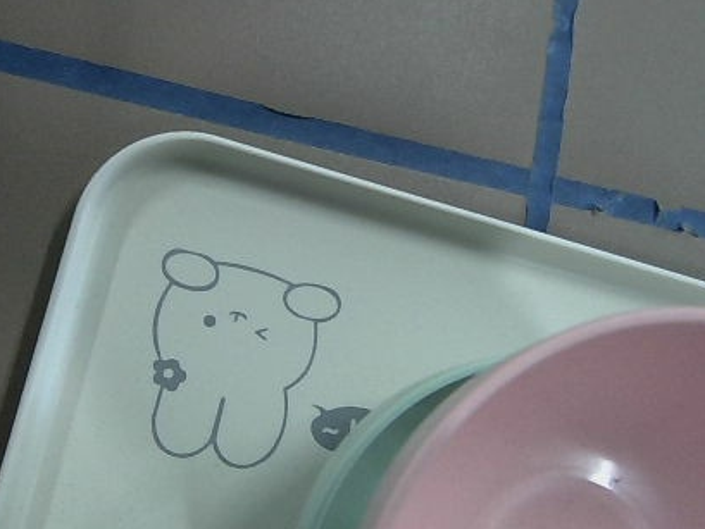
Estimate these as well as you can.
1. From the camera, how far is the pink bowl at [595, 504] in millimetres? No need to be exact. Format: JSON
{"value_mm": 228}
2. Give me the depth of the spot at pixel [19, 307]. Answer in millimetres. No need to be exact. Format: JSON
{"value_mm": 236}
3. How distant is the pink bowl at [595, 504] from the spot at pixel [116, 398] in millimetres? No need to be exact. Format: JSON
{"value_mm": 141}
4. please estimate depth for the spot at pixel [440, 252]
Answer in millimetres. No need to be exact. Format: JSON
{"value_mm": 276}
